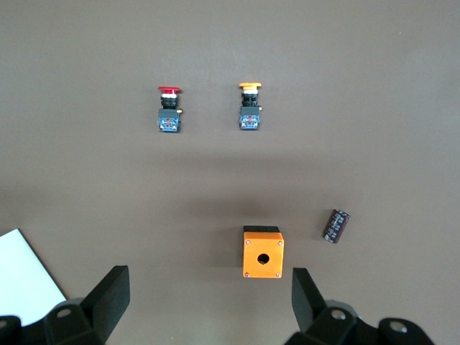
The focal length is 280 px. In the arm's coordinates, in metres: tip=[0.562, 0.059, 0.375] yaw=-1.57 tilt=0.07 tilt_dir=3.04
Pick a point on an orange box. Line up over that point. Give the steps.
Orange box: at (261, 254)
Going straight down, the gripper lands at: (225, 169)
Gap right in the image: about 0.067 m
Gap up in the image: about -0.156 m
Image right, in the arm's axes = (cos(yaw), sin(yaw)) = (cos(-1.57), sin(-1.57)) = (0.001, -1.000)
Image up, in the arm's axes = (-sin(yaw), cos(yaw)) = (1.000, 0.001)
Move = gap right * image right + gap up * image up = 0.067 * (0.001, -1.000) + (-0.156) * (1.000, 0.001) = (-0.156, -0.067) m
Goal = tip + move = (0.562, 0.059) + (-0.156, -0.067) = (0.406, -0.008) m
Distance to move = sqrt((-0.156)^2 + (-0.067)^2) = 0.170 m
Lined up already (within 0.02 m)? 0.170 >= 0.02, so no
